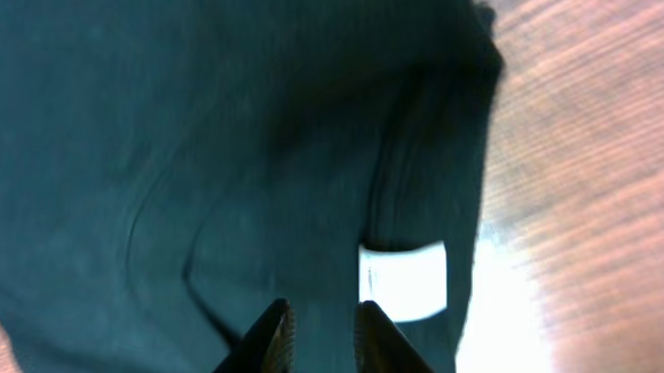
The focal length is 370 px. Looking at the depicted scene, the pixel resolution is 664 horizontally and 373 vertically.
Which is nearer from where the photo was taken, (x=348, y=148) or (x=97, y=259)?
(x=348, y=148)

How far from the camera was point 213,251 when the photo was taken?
188mm

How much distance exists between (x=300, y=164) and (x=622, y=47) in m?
0.13

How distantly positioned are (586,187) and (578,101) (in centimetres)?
3.8

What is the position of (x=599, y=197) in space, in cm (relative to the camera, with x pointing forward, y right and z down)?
(16.2, 11.6, 0.5)

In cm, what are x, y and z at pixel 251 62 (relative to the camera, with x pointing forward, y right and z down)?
(15.3, -3.4, -5.2)

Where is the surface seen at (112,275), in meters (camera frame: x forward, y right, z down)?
(0.200, -0.121, 0.049)

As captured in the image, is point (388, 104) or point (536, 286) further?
point (536, 286)

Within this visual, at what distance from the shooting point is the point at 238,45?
0.496 ft

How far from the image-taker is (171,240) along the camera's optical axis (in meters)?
0.19

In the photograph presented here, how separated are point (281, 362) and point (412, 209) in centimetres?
10.3

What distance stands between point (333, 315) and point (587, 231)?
12.6 centimetres

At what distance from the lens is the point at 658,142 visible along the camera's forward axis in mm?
152

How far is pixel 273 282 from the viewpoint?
19.1cm

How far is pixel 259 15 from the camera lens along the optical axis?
14.6 centimetres

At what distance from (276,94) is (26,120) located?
4.89 inches

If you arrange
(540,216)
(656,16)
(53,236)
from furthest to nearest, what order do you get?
(53,236) → (540,216) → (656,16)

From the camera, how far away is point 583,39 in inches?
5.51

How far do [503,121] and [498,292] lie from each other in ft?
0.28

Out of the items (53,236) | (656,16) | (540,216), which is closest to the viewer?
(656,16)

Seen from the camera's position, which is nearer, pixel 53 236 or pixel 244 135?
pixel 244 135

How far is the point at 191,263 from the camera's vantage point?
19.2 centimetres

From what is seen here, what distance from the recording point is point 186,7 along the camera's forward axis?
0.484 ft
